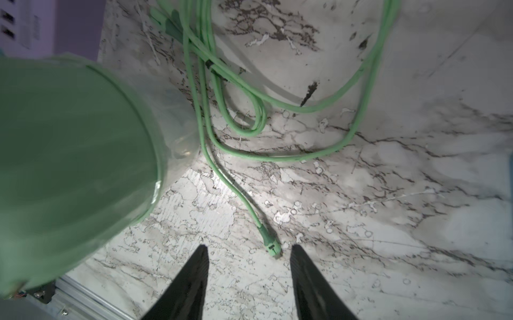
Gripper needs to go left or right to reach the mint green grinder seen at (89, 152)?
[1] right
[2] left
2
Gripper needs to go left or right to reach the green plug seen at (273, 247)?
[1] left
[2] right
2
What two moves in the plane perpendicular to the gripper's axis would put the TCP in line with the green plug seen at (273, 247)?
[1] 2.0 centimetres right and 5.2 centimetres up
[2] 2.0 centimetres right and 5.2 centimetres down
2
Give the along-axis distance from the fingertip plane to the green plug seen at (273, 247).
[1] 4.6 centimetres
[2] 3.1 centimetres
1
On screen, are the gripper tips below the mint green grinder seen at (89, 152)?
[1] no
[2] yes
2
